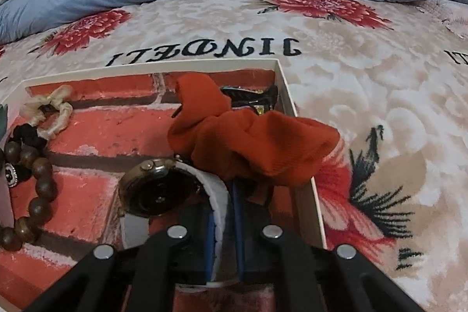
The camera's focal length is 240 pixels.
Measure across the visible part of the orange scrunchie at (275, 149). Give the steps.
True size: about 7.9 cm
Edge pixels: (179, 112), (318, 170)
Apparent size = sqrt((318 - 179)^2 + (170 - 112)^2) = 151 px
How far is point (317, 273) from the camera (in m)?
0.06
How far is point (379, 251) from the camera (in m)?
0.11
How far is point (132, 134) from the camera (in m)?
0.20
